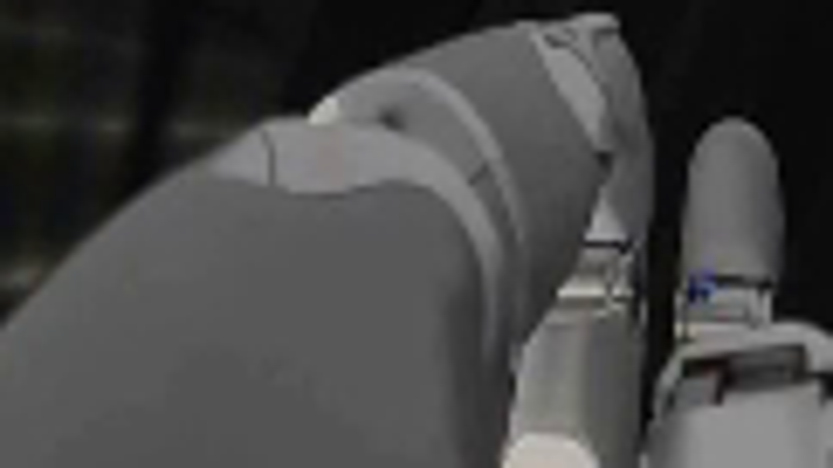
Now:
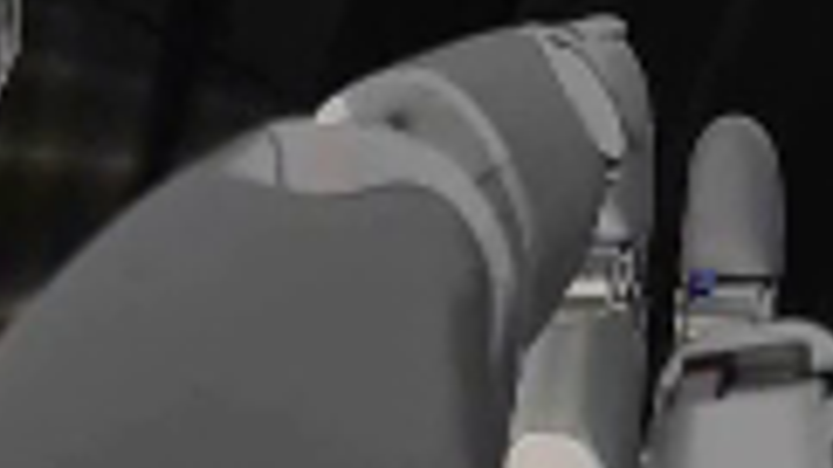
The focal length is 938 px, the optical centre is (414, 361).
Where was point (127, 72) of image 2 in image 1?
[119, 32]
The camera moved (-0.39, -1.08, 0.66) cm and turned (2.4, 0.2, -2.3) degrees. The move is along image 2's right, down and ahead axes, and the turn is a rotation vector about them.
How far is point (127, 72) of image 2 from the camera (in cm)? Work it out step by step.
In image 1: (119, 32)
Lens distortion: too large to triangulate
Estimated depth ≈ 102.2 cm
